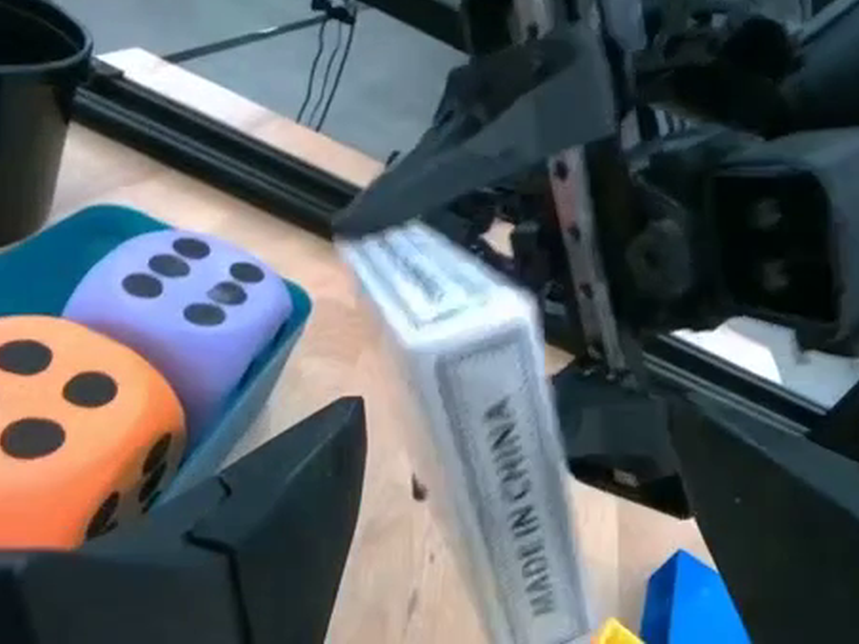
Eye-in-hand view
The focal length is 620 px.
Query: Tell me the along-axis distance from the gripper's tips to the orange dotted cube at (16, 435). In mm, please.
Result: 67
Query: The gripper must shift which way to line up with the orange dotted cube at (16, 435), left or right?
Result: left
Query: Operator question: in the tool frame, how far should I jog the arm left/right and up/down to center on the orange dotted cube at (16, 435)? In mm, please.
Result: 147 left; 46 down
